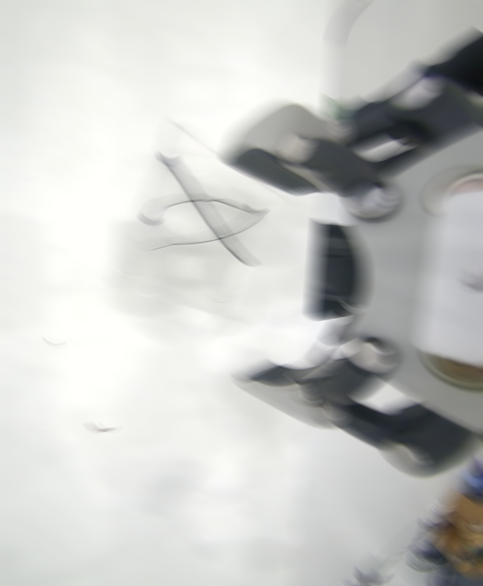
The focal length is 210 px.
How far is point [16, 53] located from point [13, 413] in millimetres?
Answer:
214 mm
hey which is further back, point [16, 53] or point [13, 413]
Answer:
point [13, 413]
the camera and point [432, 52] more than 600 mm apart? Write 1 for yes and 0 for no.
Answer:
1
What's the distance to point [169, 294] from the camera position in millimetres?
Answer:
165 mm
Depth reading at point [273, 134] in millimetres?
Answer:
80 mm
